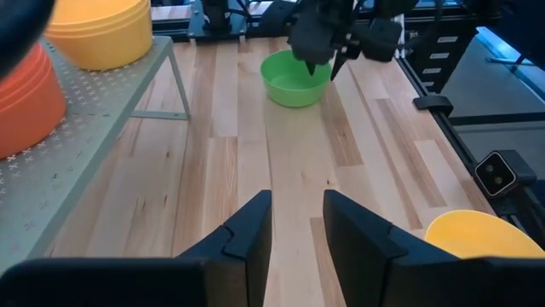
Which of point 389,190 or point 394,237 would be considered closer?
point 394,237

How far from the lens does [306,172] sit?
14.96 inches

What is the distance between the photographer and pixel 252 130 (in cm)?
43.1

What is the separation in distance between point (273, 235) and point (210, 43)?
0.455 meters

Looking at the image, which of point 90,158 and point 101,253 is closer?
point 90,158

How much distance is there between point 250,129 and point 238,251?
0.379 m

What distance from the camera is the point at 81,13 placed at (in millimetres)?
257

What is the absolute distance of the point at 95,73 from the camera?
11.87 inches

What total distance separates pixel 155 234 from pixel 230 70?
33.6 centimetres

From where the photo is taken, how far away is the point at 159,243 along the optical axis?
319 millimetres

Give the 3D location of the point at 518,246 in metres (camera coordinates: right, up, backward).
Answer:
(0.243, -0.090, -0.272)

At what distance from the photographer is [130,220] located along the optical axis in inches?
13.26

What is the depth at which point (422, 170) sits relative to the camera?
1.249ft

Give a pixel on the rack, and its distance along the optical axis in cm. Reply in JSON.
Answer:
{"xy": [77, 145], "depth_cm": 23.5}

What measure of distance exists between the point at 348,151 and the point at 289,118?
11.0 cm

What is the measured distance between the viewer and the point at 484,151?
1466 mm

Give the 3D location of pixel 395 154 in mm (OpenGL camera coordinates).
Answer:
(175, 2, -398)

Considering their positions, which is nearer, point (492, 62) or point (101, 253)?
point (101, 253)
